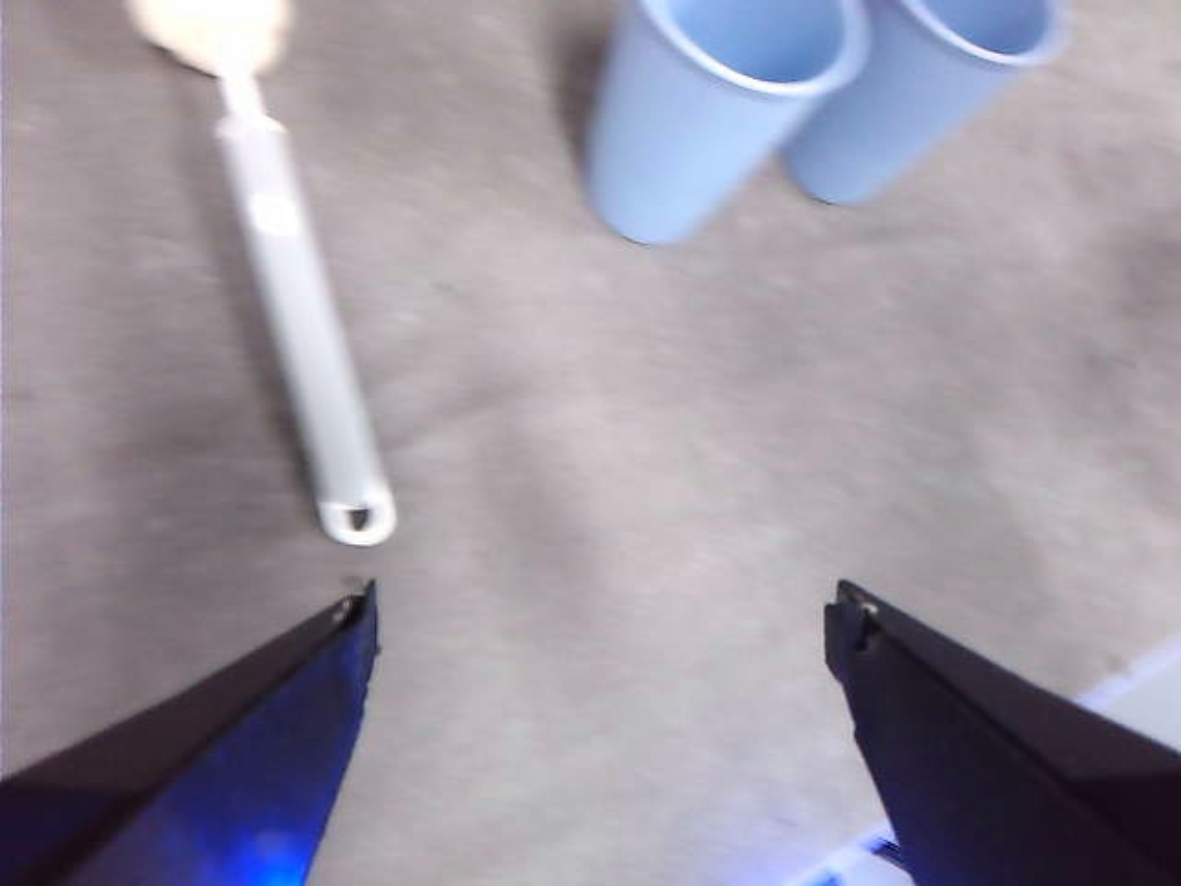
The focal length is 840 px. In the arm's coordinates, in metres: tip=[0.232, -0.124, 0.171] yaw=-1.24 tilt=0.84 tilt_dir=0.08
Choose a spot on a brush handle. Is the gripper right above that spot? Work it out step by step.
Brush handle: at (355, 499)
Spot straight below the gripper: (468, 737)
Gap right in the image ≈ -0.045 m
Gap up in the image ≈ 0.076 m
Image right, in the arm's axes = (cos(yaw), sin(yaw)) = (cos(-1.24), sin(-1.24)) = (0.325, -0.946)
Image up, in the arm's axes = (-sin(yaw), cos(yaw)) = (0.946, 0.325)
Move = gap right · image right + gap up · image up = -0.045 · (0.325, -0.946) + 0.076 · (0.946, 0.325) = (0.057, 0.067) m
New position = tip + move = (0.232, -0.124) + (0.057, 0.067) = (0.289, -0.057) m
Distance to move = √(0.057² + 0.067²) = 0.088 m
Lined up (within 0.02 m)? 0.088 ≥ 0.02, so no
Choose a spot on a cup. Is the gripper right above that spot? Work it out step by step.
Cup: at (711, 82)
Spot straight below the gripper: (468, 737)
Gap right in the image ≈ 0.052 m
Gap up in the image ≈ 0.194 m
Image right, in the arm's axes = (cos(yaw), sin(yaw)) = (cos(-1.24), sin(-1.24)) = (0.325, -0.946)
Image up, in the arm's axes = (-sin(yaw), cos(yaw)) = (0.946, 0.325)
Move = gap right · image right + gap up · image up = 0.052 · (0.325, -0.946) + 0.194 · (0.946, 0.325) = (0.200, 0.014) m
New position = tip + move = (0.232, -0.124) + (0.200, 0.014) = (0.432, -0.110) m
Distance to move = √(0.200² + 0.014²) = 0.200 m
Lined up (within 0.02 m)? 0.200 ≥ 0.02, so no
